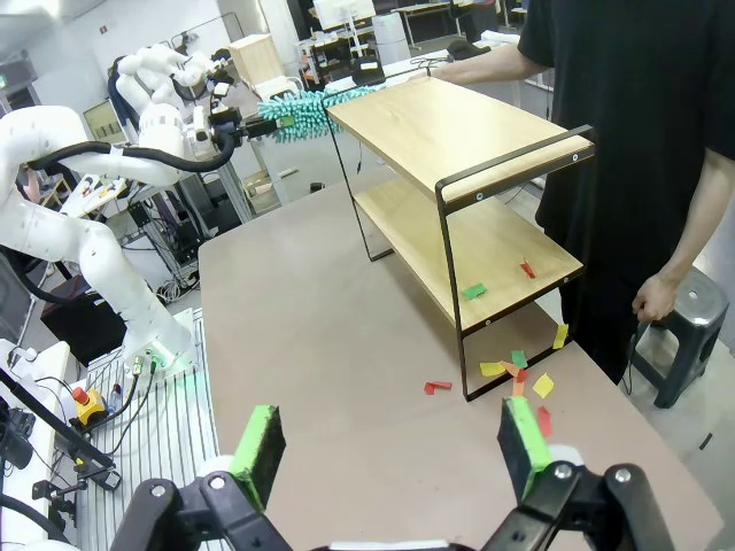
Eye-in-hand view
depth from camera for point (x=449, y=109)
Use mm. 534
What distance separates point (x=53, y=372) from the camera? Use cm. 94
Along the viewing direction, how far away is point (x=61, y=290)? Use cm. 201
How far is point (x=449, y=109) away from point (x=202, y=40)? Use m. 6.30
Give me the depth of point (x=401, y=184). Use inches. 30
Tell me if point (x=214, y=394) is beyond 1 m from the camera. no
